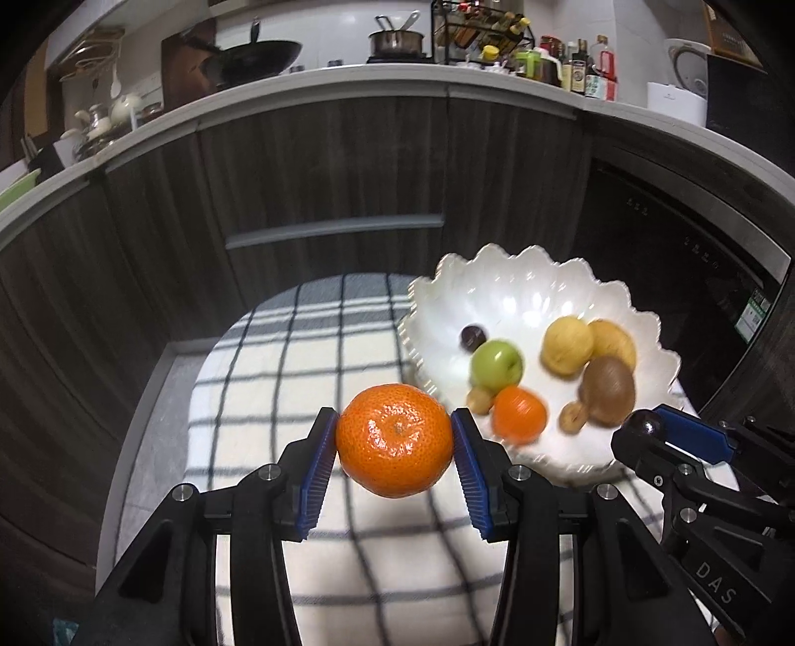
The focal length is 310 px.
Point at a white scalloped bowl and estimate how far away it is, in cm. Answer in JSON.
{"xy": [497, 288], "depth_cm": 34.9}
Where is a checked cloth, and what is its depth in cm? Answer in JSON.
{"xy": [278, 358], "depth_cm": 32.1}
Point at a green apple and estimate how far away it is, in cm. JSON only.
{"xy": [496, 364], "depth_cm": 24.3}
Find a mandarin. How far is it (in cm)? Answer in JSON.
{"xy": [395, 440], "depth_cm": 9.9}
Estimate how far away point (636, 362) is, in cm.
25.5
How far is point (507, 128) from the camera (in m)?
0.577
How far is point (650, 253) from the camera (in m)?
0.476
